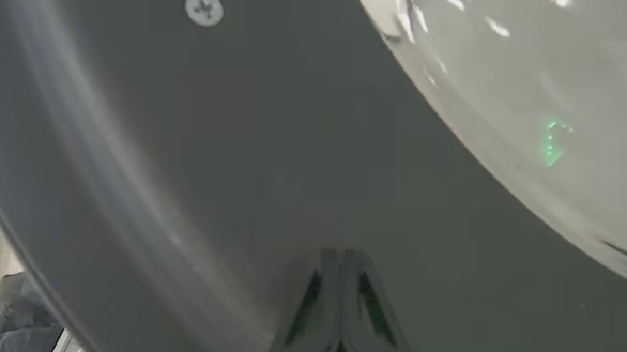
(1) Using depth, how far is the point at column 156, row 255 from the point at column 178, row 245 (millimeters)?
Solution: Roughly 5 millimeters.
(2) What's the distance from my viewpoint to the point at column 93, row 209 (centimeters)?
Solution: I'd say 11.2 centimeters.
